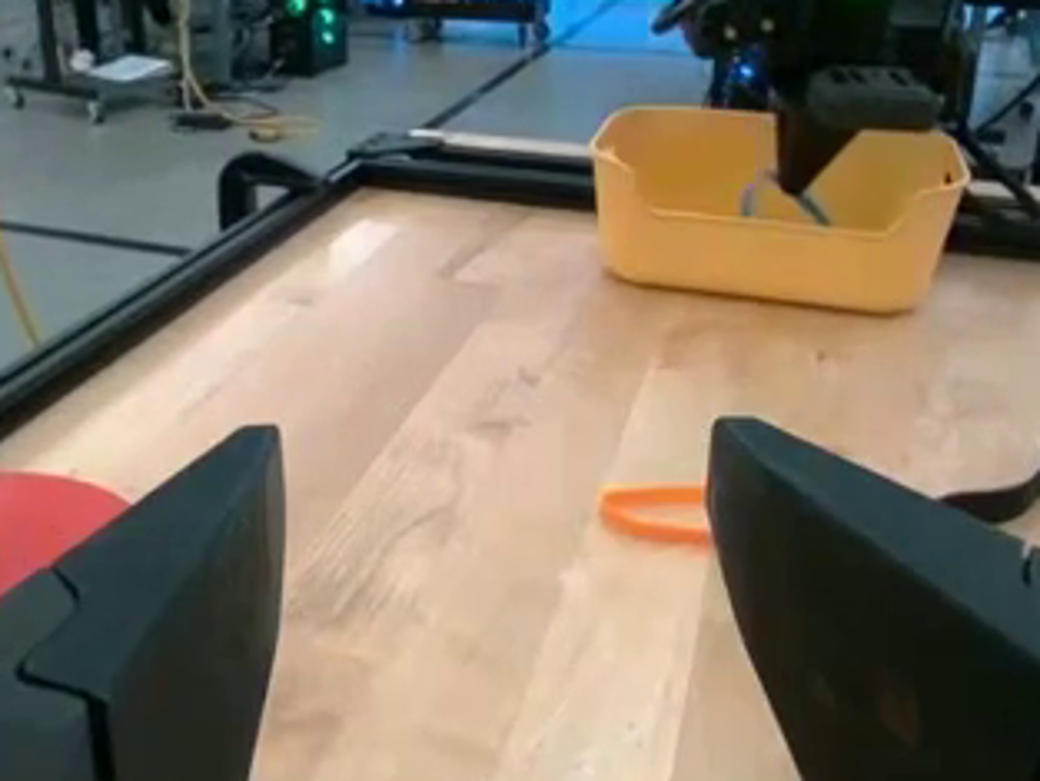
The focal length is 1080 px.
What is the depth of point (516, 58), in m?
4.623
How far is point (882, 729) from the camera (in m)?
0.075
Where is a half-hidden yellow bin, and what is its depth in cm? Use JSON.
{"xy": [682, 154], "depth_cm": 71.0}
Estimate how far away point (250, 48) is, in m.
4.925
